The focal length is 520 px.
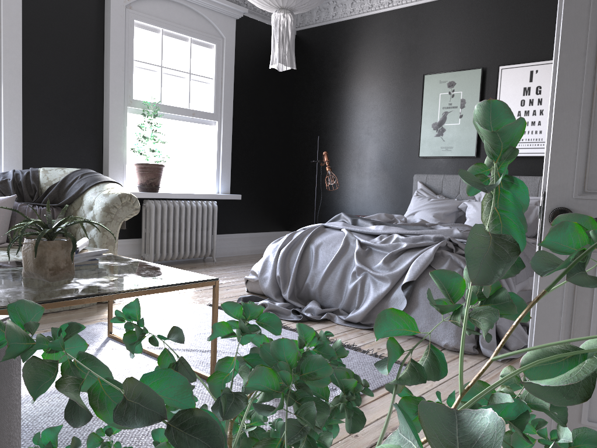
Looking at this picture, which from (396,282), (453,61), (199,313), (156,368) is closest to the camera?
(156,368)

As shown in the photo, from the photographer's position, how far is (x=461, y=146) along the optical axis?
645 cm

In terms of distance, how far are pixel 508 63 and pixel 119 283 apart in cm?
542

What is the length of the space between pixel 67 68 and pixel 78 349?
6056 mm

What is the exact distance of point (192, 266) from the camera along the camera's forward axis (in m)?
6.48

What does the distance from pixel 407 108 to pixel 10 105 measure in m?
4.72

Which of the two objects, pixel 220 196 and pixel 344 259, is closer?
pixel 344 259

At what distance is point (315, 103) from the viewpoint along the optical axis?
8.02 metres

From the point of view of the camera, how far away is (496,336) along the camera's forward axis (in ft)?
12.8

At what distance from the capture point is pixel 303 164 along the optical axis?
8229 mm

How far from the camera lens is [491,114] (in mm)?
300

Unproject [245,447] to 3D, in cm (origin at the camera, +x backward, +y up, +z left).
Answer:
(-60, -25, 6)

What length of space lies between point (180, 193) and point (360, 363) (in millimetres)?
4053

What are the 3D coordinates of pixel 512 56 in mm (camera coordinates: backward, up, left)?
(-6051, 2083, -2501)

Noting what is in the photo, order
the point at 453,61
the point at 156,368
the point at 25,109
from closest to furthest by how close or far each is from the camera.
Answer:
the point at 156,368
the point at 25,109
the point at 453,61

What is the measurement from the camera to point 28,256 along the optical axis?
237 cm

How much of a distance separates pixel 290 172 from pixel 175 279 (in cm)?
597

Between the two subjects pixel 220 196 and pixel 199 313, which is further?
pixel 220 196

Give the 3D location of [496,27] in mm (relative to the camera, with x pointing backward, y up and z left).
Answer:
(-6157, 2467, -2357)

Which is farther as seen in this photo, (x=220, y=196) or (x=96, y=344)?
(x=220, y=196)

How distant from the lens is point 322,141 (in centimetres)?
796

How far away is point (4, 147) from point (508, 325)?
484 centimetres

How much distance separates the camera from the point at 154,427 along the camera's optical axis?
7.25ft
